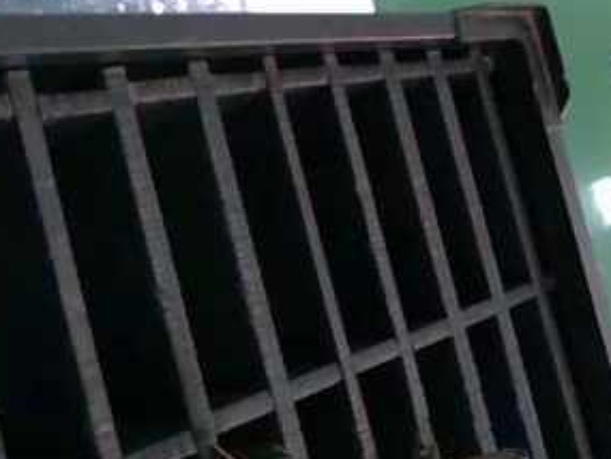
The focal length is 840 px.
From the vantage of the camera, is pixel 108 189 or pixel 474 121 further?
pixel 474 121

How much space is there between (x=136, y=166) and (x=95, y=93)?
1.30 inches

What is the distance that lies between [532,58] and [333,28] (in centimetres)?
14.9

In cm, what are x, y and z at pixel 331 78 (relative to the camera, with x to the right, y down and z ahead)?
(1.3, -7.7, 42.3)

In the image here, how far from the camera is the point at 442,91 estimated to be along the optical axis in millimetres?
470

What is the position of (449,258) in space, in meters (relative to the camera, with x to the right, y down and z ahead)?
(0.082, 0.016, 0.474)

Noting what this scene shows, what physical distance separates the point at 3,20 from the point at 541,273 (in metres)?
0.329

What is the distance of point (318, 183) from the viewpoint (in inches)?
16.91

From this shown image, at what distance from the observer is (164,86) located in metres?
0.367

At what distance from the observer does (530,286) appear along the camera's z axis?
49.0 cm

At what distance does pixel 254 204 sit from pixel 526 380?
7.43 inches

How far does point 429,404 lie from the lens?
0.448m

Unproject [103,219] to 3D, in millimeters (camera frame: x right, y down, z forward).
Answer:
(-82, -5, 362)

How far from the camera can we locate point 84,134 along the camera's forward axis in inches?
14.14

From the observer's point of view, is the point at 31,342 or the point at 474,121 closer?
the point at 31,342

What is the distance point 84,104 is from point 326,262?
0.129m

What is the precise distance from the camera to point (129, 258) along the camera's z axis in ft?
1.167

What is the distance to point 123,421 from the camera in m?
0.366

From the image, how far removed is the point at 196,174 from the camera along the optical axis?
14.89 inches

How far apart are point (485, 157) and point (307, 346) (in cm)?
17.1
